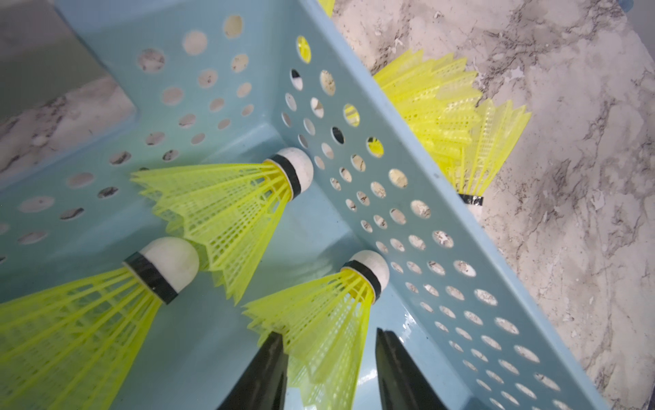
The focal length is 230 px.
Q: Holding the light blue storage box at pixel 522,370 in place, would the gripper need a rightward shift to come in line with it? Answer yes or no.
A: yes
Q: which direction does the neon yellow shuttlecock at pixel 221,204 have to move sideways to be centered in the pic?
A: right
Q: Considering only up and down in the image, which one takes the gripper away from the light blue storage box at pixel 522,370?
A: up
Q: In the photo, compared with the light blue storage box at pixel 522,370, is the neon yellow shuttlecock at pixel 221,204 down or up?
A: up
